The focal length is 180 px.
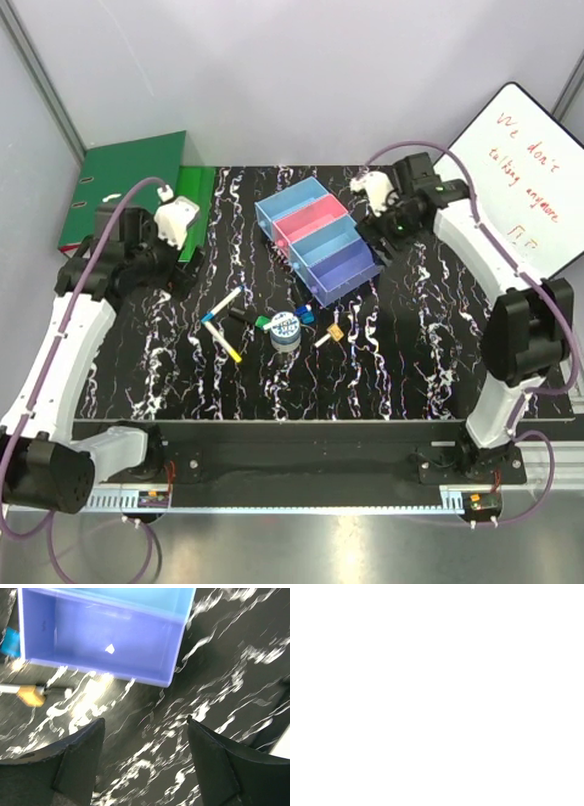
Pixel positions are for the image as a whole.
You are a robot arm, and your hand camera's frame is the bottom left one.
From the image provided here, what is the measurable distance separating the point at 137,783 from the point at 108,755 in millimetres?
85

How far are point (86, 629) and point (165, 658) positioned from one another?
0.122m

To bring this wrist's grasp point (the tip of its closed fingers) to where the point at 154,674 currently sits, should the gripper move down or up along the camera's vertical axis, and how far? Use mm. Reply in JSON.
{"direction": "up", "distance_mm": 55}

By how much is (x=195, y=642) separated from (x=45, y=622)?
0.207 m

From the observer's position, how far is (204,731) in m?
0.109

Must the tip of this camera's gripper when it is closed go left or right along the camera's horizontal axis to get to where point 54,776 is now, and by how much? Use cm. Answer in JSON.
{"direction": "left", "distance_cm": 3.5}

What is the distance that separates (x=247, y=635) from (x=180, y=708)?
0.505ft

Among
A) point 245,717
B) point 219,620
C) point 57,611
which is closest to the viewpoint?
point 57,611

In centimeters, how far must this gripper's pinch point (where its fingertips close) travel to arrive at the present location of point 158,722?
16.3

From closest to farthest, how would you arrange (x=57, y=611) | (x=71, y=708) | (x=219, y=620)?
(x=57, y=611) → (x=219, y=620) → (x=71, y=708)

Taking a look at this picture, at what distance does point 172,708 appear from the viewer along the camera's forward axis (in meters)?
0.302

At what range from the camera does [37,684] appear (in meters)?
0.272

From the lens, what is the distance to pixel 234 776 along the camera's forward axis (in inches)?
2.67

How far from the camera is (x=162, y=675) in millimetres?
253

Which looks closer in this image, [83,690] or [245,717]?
[83,690]

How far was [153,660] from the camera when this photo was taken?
0.885ft

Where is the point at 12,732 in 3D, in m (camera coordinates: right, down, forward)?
(-0.225, 0.057, 0.295)

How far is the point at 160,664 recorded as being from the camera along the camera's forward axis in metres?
0.273

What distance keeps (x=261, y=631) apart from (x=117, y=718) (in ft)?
0.881

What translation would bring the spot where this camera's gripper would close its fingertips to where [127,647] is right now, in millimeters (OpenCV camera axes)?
(-27, -95, 112)

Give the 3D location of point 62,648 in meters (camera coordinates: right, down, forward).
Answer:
(-0.122, -0.074, 0.256)

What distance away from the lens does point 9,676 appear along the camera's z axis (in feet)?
0.870

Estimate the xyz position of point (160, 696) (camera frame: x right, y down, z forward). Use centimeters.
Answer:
(2.2, -0.4, 29.4)

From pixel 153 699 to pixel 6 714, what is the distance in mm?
240

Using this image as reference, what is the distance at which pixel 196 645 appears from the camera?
0.272m

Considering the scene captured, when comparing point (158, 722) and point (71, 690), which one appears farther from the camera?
point (158, 722)
